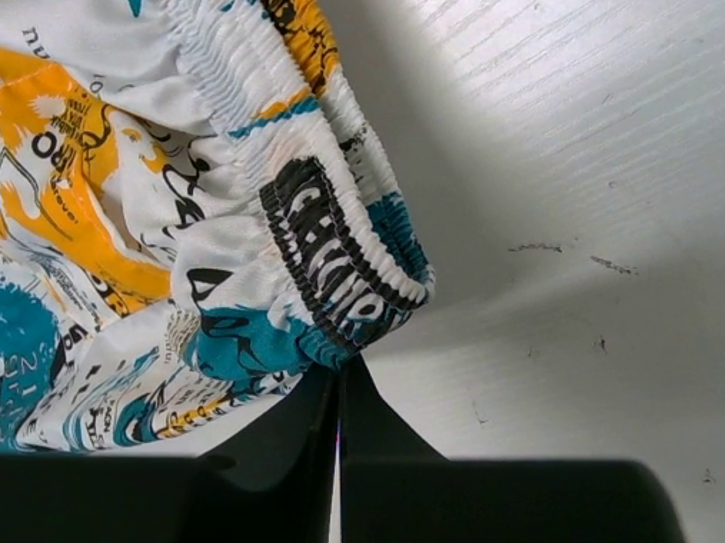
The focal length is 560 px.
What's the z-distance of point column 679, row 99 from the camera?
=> roughly 5.4 inches
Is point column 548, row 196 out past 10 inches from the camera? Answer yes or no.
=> no
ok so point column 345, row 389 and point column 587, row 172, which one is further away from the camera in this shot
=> point column 587, row 172
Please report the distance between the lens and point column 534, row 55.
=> roughly 5.9 inches
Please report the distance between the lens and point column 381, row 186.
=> roughly 5.6 inches
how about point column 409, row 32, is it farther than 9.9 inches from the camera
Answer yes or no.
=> no
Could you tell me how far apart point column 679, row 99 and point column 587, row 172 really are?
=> roughly 1.1 inches
